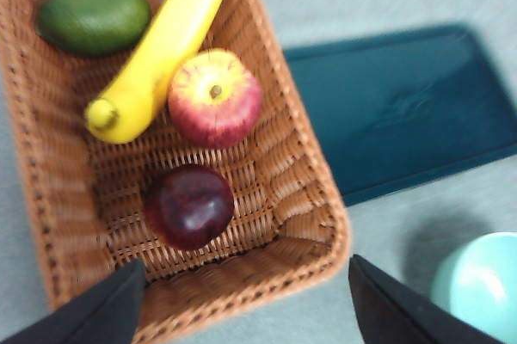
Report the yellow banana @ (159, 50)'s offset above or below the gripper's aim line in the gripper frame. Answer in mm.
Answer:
up 56 mm
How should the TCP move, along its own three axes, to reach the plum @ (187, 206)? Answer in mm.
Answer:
left 39 mm / down 35 mm / forward 120 mm
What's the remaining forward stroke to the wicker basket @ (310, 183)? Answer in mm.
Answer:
162 mm
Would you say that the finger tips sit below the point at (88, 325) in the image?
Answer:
no
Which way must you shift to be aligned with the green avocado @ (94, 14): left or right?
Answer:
left
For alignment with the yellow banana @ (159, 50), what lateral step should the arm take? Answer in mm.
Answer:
left 67 mm
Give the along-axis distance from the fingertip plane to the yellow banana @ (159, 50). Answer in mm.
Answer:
201 mm
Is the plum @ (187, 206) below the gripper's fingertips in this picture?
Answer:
no
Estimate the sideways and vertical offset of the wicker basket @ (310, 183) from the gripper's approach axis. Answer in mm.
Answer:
right 45 mm / down 36 mm
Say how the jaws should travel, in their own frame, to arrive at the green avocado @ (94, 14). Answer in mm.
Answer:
left 114 mm / up 80 mm / forward 208 mm
